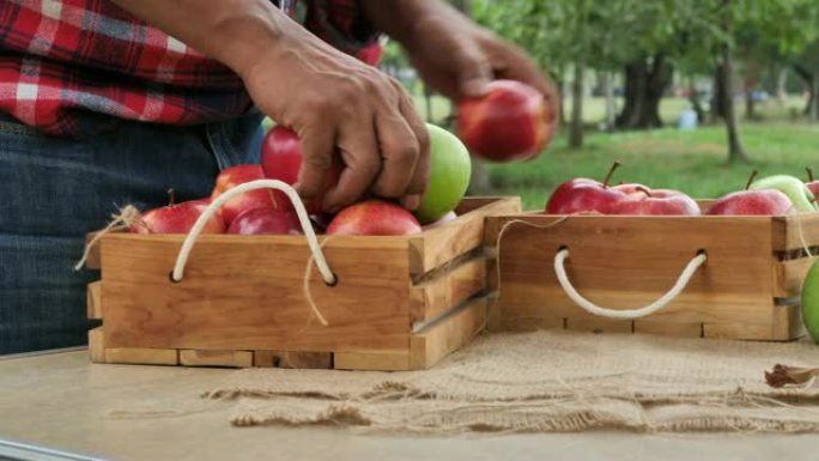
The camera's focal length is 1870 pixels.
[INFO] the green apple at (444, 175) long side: 0.07m
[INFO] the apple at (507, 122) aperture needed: 0.07m
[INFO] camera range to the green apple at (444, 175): 1.48m
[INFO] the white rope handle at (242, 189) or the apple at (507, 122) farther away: The apple
